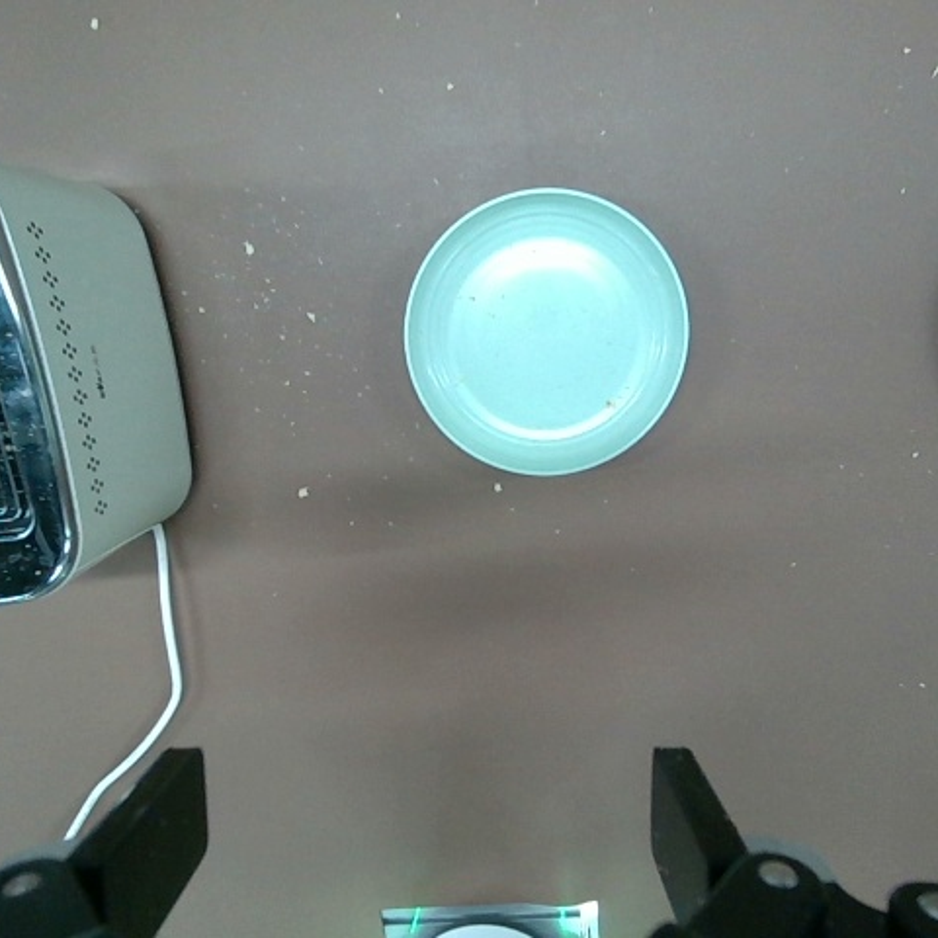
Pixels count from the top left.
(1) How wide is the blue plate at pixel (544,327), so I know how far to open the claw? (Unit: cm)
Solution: 19.8cm
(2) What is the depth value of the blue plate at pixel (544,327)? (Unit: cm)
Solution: 54.5cm
